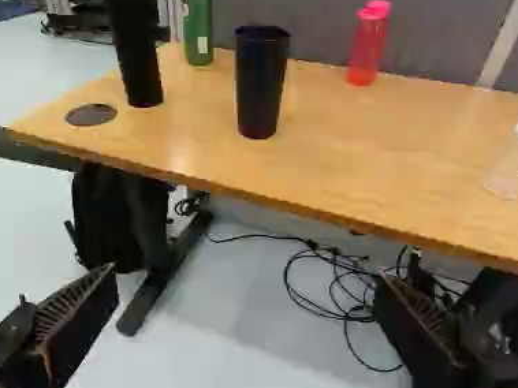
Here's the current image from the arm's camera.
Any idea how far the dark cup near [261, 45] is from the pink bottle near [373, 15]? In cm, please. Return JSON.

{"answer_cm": 35.8}

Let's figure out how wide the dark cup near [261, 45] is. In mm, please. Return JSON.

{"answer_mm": 71}

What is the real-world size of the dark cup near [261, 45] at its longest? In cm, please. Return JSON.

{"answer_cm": 17.6}

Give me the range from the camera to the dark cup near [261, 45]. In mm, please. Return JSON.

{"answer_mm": 466}

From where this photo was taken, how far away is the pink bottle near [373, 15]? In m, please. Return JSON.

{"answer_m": 0.673}

